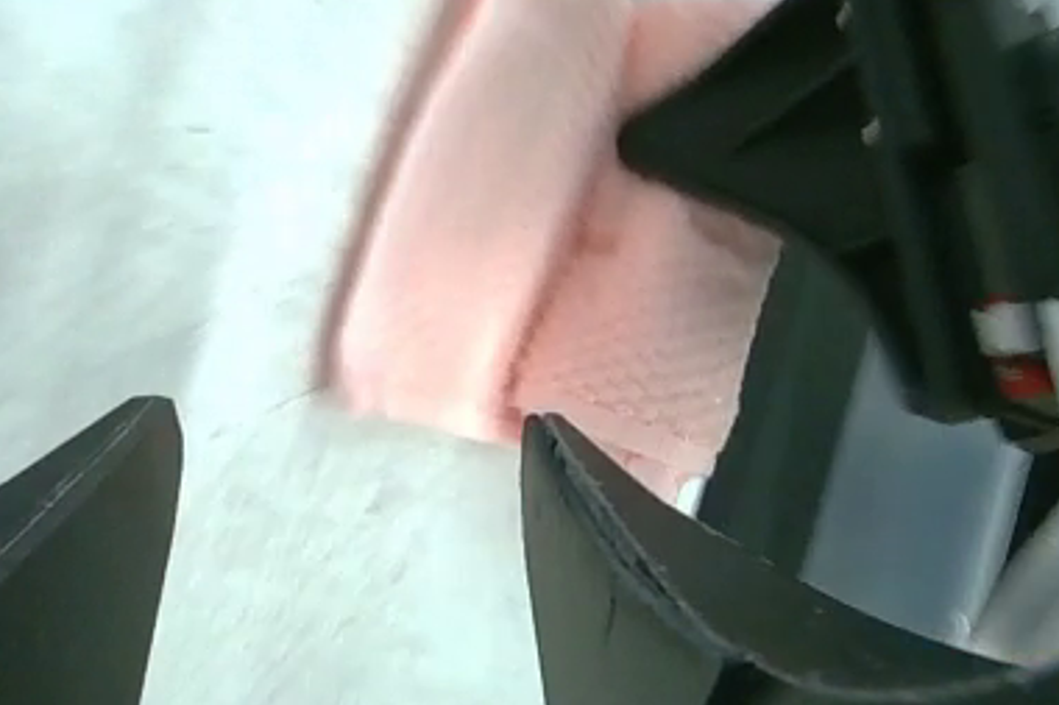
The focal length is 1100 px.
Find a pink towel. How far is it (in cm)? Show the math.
Position in the image: (528, 280)
Edges: (508, 439), (648, 5)
Span in pixels = √((648 - 508)² + (439 - 5)²) = 456 px
Actual span ≈ 12.2 cm
Distance = focal length × actual span / span in pixels = 1100 × 12.2 / 456 = 29.4 cm
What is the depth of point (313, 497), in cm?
24.6
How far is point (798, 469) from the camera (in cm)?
49.3
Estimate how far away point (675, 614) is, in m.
0.080
